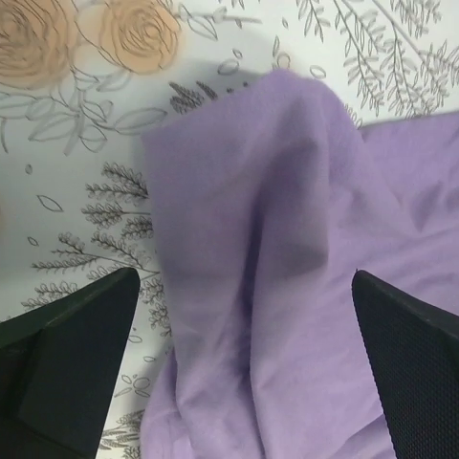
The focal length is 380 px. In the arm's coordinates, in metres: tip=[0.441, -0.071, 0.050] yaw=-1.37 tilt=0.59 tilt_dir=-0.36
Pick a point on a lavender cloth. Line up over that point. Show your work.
Lavender cloth: pixel (277, 198)
Going straight down, the gripper lands at: (234, 267)
Offset right in the image ≈ 0.014 m
Offset up in the image ≈ 0.031 m
Image right, in the arm's axes = (cos(yaw), sin(yaw)) = (cos(-1.37), sin(-1.37)) = (0.199, -0.980)
Image up, in the arm's axes = (-sin(yaw), cos(yaw)) = (0.980, 0.199)
Move = offset right × image right + offset up × image up = 0.014 × (0.199, -0.980) + 0.031 × (0.980, 0.199) = (0.033, -0.008) m
New position = tip + move = (0.441, -0.071) + (0.033, -0.008) = (0.474, -0.079) m
Length of the move = √(0.033² + (-0.008)²) = 0.034 m
Lined up before moving (within 0.02 m)? 0.034 ≥ 0.02, so no
